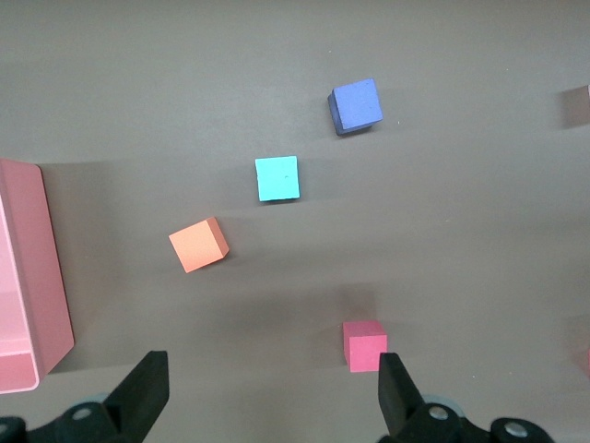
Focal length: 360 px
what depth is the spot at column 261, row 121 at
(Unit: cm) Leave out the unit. 55.1
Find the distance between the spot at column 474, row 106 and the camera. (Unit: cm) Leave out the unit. 56.4
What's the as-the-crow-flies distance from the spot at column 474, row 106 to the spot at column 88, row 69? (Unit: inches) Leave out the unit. 23.5
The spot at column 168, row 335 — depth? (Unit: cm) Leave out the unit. 59.1
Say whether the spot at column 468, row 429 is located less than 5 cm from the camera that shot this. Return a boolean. False
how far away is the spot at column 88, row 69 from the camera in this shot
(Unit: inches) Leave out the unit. 20.8
